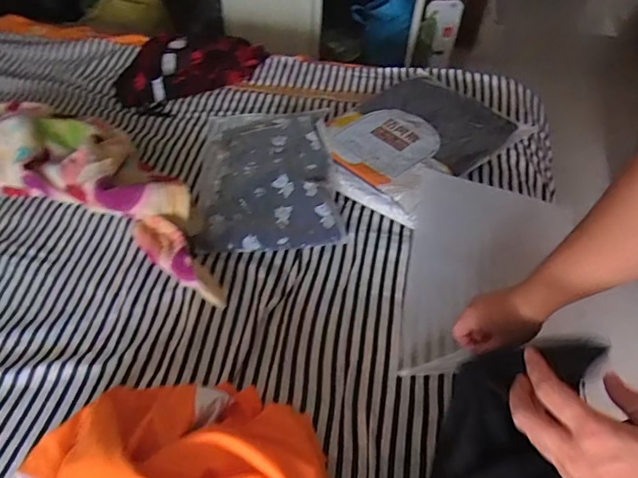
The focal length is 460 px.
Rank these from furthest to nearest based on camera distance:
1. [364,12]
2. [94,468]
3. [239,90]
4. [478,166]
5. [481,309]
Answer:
[364,12] → [239,90] → [478,166] → [481,309] → [94,468]

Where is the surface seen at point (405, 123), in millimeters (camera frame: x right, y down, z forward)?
(172, -233, 933)

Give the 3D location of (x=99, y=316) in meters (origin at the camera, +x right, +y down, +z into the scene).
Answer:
(-0.347, 0.122, 0.702)

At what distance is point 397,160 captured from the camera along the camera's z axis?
87.2 centimetres

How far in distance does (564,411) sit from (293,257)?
0.48 metres

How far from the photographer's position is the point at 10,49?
3.845 ft

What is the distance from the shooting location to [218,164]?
0.92 m

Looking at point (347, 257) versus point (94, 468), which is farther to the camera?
point (347, 257)

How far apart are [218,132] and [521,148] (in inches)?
24.97

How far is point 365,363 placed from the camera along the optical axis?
68.8 centimetres

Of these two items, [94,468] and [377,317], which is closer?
[94,468]

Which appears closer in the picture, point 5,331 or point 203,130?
point 5,331

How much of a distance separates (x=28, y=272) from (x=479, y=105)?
96.4 centimetres

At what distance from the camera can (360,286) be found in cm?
76.2

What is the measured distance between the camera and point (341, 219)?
31.91 inches

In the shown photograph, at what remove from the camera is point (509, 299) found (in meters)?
0.56

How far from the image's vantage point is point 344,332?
716 mm

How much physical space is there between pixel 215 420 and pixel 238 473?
86 millimetres

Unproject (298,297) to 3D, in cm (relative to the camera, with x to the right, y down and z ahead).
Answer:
(-3.4, 9.5, 73.7)

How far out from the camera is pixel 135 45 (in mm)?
1190

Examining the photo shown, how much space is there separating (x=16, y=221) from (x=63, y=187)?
0.428ft

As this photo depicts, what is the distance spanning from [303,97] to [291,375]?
66.7 centimetres

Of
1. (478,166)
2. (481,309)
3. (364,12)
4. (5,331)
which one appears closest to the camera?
(481,309)
